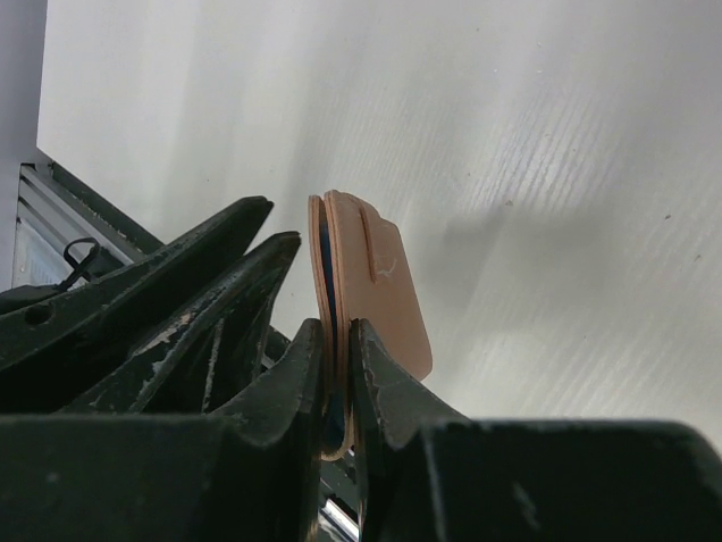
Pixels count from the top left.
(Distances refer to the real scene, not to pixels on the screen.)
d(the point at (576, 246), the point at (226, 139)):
26.3cm
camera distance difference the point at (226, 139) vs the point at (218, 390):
19.8cm
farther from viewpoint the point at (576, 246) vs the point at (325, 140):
the point at (325, 140)
